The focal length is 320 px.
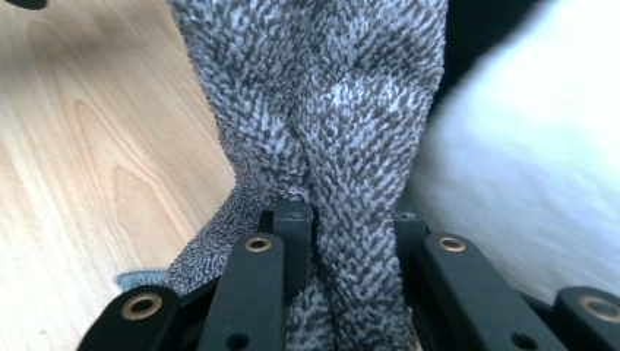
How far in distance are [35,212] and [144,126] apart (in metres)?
0.073

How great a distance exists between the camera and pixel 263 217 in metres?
0.089

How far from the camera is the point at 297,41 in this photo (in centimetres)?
7.3

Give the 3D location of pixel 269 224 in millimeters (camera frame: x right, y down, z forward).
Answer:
(-11, 13, 85)

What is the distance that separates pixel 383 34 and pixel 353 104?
0.016 meters

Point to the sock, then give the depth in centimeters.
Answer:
(344,146), 7.2 centimeters

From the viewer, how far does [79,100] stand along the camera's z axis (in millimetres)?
201

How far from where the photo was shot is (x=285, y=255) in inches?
2.99

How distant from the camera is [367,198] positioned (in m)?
0.073

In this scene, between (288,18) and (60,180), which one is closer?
(288,18)

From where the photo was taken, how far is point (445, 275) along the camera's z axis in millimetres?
62

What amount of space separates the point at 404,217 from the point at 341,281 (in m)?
0.021

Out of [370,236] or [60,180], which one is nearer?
[370,236]

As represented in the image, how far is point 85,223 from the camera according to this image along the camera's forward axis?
0.169 metres

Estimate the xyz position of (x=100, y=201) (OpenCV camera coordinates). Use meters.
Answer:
(-0.115, 0.014, 0.174)

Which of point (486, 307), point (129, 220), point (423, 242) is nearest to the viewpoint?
point (486, 307)

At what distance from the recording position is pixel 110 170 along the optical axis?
0.181 meters

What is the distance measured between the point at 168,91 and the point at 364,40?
17.0cm
